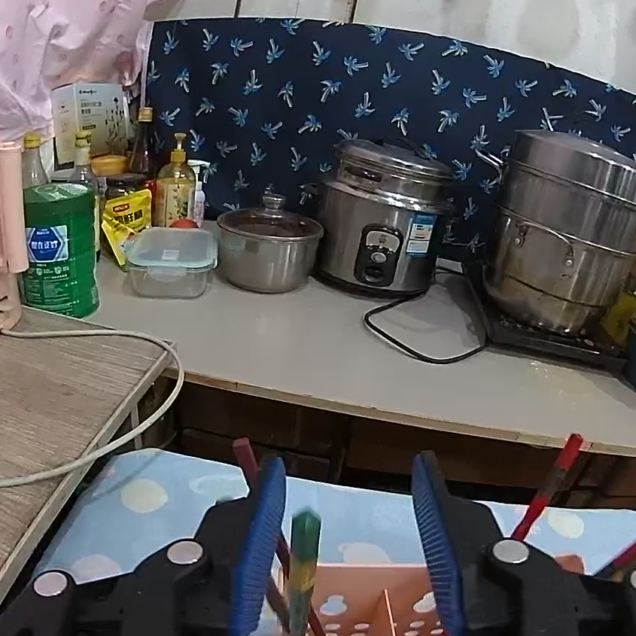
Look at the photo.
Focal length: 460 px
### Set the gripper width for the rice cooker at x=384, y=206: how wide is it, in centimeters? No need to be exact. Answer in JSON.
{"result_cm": 23}

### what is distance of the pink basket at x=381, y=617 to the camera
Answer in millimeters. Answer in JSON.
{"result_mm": 239}

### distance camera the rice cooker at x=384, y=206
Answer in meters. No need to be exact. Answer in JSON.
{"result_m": 0.75}

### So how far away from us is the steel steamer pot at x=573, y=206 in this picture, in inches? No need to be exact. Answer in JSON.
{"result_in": 25}

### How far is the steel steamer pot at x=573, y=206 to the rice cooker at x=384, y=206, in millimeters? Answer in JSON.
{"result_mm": 308}

